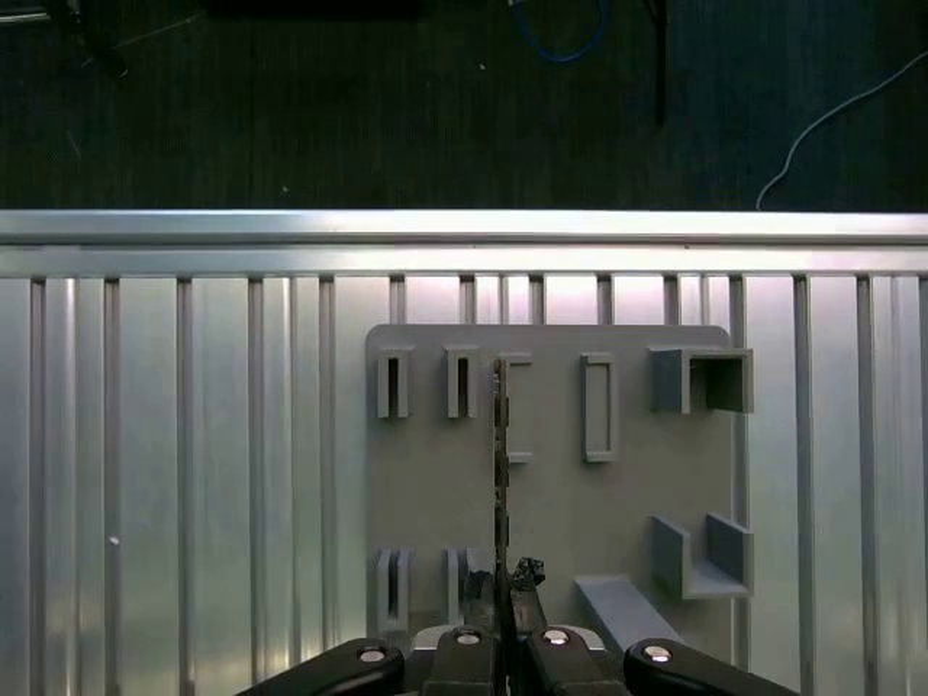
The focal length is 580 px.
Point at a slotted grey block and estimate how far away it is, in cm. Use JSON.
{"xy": [714, 392], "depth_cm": 31.8}
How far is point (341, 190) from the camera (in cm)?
113.3
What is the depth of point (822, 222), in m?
0.34
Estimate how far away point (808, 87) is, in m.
1.21
